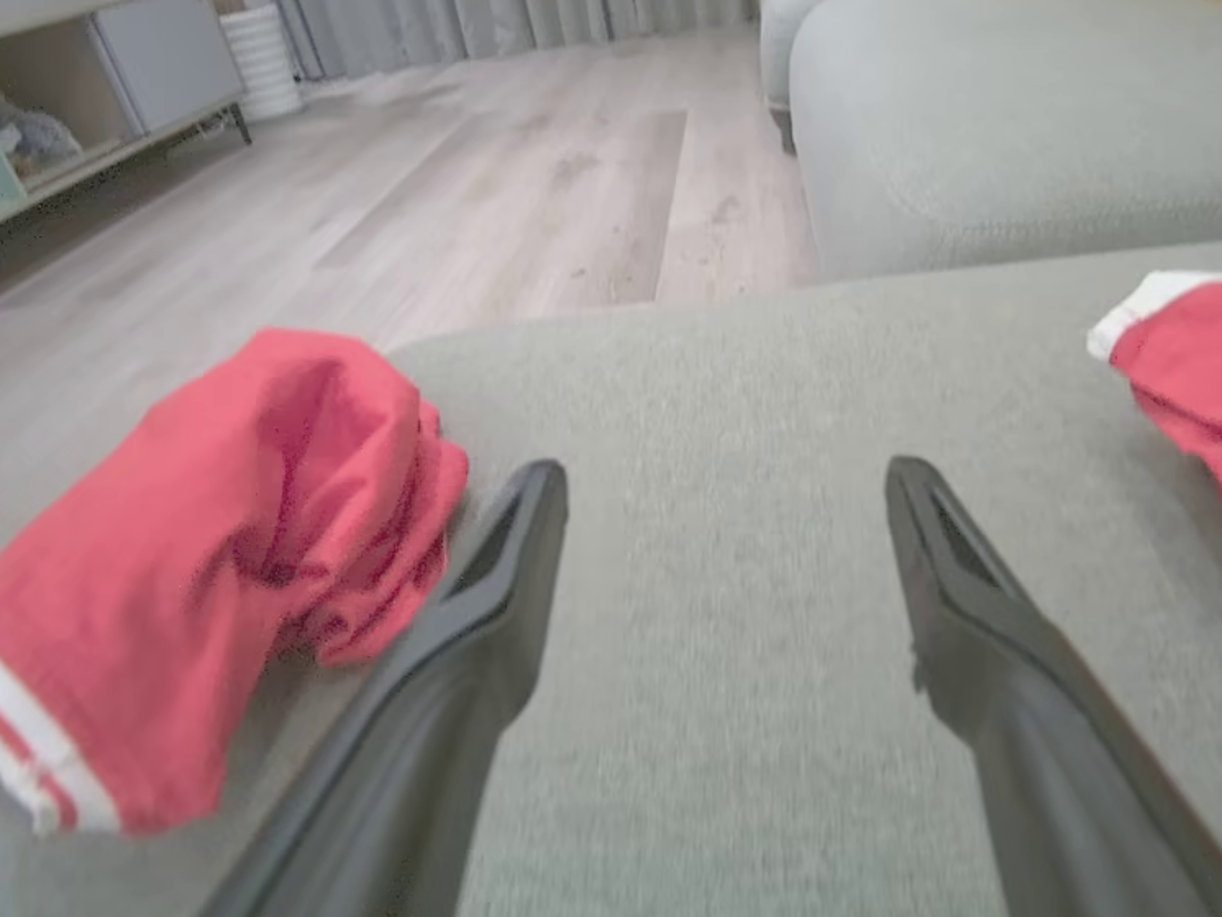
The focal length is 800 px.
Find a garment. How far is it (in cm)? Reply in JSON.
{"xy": [237, 548], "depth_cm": 22.7}
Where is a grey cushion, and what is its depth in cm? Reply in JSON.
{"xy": [1045, 109], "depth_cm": 67.4}
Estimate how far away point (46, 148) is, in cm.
200.1
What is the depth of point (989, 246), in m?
0.577
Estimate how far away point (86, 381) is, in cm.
131.6
